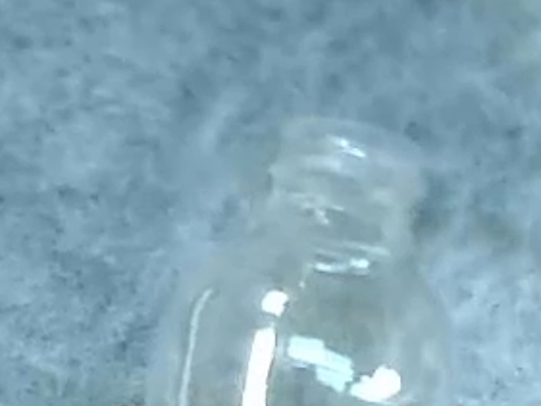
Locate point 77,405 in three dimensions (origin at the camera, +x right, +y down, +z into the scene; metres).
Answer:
(-0.032, 0.033, 0.139)

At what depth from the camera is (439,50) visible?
12.0 cm

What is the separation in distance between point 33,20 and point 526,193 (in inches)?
2.86

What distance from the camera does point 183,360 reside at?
13.6 cm

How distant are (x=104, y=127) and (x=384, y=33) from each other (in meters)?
0.040

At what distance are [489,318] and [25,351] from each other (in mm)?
73

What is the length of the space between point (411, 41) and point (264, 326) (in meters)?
0.047

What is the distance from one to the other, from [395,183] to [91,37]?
0.155 feet

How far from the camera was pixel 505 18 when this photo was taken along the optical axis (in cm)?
11.9

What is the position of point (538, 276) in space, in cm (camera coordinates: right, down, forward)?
(4.0, 1.1, 13.3)

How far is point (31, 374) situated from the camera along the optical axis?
0.136m

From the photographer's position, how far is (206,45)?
11.9 centimetres

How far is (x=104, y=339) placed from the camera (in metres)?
0.135

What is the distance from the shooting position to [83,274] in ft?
0.427

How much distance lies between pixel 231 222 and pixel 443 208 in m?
0.031

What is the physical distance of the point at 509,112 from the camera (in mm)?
123

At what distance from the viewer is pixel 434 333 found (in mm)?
136

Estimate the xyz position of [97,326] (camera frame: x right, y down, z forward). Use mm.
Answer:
(-27, 19, 134)
